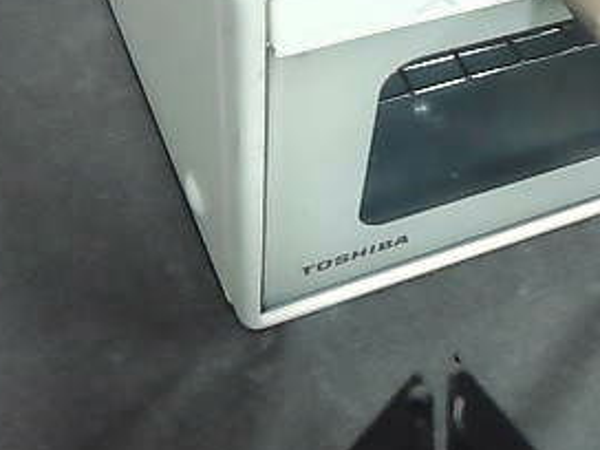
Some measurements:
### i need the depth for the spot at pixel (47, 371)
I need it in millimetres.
The z-distance from the camera to the spot at pixel (47, 371) is 390 millimetres.

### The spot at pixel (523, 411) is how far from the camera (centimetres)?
Seen from the camera, the spot at pixel (523, 411) lies at a depth of 38.6 centimetres.

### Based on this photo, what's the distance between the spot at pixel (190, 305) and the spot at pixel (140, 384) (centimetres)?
The actual distance between the spot at pixel (190, 305) and the spot at pixel (140, 384) is close to 3.7 centimetres.

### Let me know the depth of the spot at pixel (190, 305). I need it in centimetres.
The camera is separated from the spot at pixel (190, 305) by 40.7 centimetres.

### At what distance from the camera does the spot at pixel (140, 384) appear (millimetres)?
The camera sees the spot at pixel (140, 384) at a depth of 388 millimetres.

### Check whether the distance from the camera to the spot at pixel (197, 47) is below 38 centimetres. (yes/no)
yes

